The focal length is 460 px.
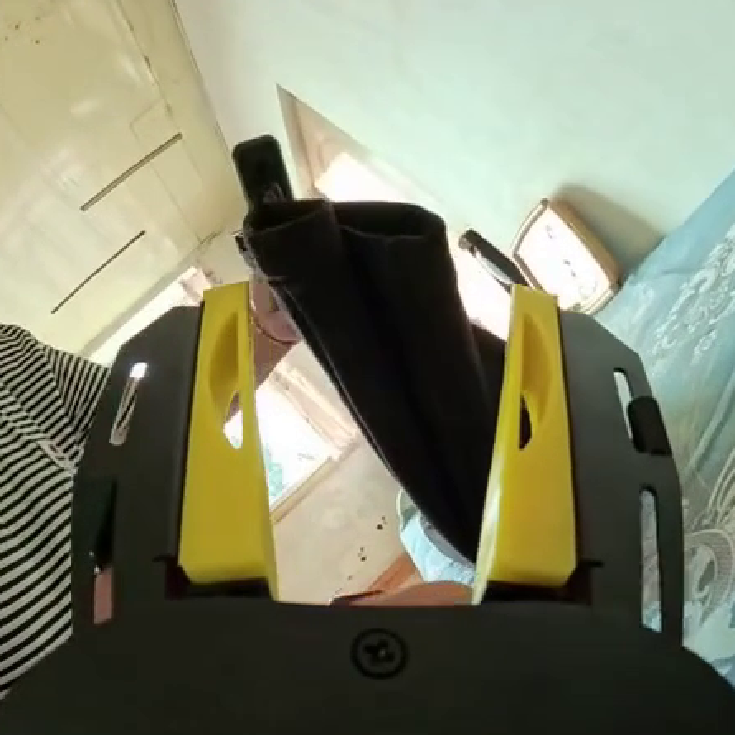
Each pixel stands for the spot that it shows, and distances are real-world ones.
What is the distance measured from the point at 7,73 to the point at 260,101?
1.787 metres

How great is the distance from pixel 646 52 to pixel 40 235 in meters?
4.260

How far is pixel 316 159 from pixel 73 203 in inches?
84.90

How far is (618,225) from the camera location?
1411mm

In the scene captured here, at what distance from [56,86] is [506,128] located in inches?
120.12

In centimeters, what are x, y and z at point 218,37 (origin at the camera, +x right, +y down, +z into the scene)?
(-102.2, -215.2, 248.1)

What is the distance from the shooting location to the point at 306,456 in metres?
4.509

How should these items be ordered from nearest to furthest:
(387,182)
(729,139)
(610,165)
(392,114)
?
(729,139)
(610,165)
(392,114)
(387,182)

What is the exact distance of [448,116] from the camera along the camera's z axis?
1635 millimetres

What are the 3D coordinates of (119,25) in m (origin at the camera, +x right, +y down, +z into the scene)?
(-1.775, -2.298, 2.381)

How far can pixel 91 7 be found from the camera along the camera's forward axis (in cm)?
213.2

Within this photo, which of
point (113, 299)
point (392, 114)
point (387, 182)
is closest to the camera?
point (392, 114)

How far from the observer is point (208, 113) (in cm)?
363.7

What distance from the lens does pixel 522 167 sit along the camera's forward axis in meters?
1.565

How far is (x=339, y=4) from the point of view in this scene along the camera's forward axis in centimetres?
152.5

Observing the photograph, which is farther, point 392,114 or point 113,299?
point 113,299

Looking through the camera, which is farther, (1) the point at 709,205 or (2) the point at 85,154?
(2) the point at 85,154

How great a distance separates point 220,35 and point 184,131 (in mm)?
1339

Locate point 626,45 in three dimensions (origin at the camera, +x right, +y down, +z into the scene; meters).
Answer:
(0.676, -0.808, 0.888)

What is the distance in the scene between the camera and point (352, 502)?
4.313m

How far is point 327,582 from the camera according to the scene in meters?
4.206

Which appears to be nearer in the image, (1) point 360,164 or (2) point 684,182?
(2) point 684,182

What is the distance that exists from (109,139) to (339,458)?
3.451 metres
